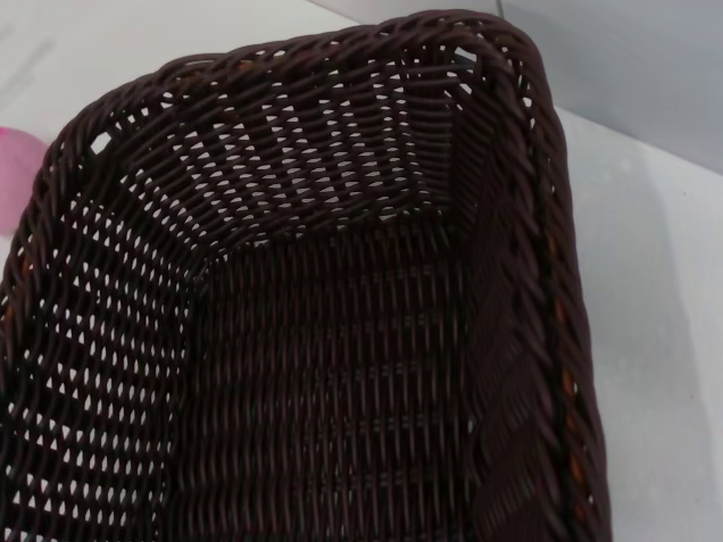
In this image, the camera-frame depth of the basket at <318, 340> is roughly 34.7 cm.
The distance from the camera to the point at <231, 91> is 29.8 cm.
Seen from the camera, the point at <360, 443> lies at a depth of 31.5 cm.
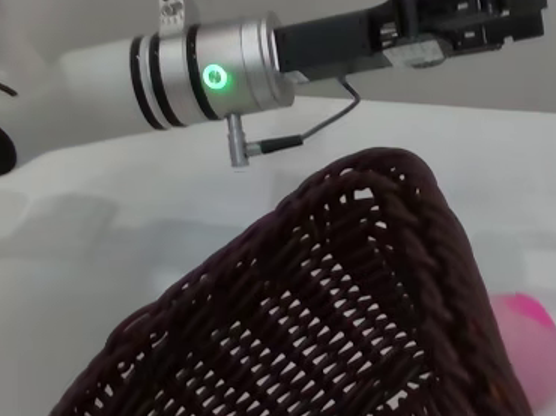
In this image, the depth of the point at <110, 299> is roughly 63.3 cm.
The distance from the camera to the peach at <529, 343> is 49.2 cm.
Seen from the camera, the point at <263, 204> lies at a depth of 73.1 cm.
